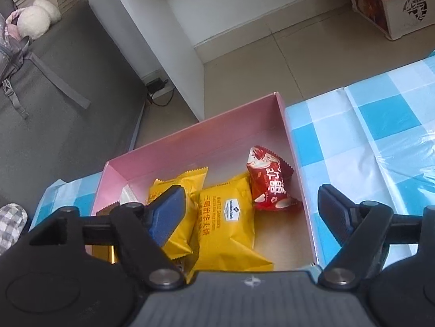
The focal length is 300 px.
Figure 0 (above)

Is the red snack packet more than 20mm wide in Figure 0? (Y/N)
Y
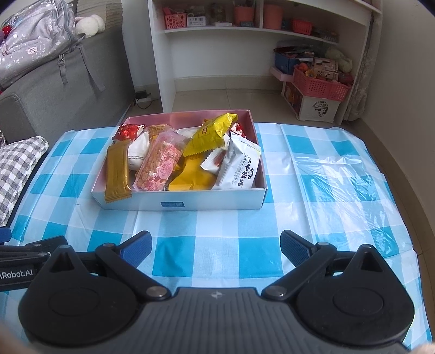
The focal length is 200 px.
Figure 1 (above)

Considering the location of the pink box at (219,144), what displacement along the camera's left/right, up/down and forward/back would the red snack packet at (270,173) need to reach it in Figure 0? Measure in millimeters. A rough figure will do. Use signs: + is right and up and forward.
[-56, +17, +104]
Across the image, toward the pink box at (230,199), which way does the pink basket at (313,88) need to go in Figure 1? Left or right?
left
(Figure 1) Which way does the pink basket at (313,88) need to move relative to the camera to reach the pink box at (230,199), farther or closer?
closer
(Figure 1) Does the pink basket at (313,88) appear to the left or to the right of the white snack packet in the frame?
right
